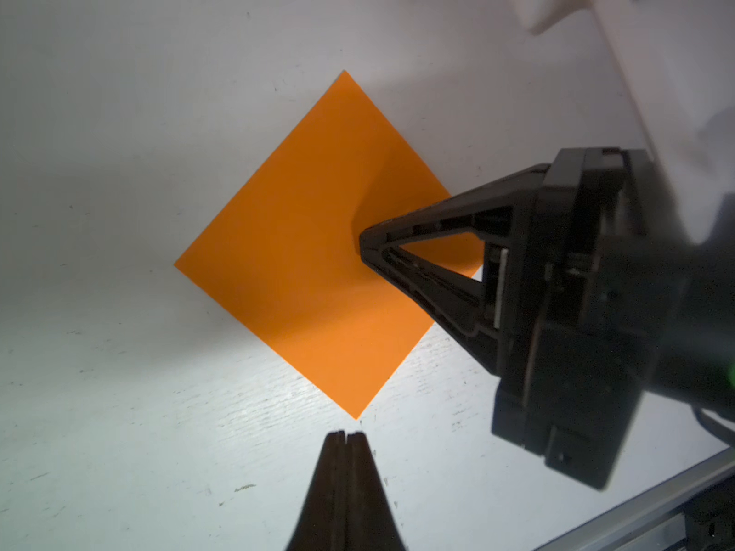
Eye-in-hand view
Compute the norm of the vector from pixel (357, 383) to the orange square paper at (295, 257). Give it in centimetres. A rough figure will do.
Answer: 7 centimetres
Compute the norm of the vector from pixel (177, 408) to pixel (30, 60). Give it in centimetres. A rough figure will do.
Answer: 15 centimetres
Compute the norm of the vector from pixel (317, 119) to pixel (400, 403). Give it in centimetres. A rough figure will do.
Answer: 15 centimetres
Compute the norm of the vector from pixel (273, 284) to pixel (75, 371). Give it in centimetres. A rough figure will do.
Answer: 9 centimetres
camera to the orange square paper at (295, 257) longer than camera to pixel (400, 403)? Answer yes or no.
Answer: no
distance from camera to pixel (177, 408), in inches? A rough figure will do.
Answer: 6 inches
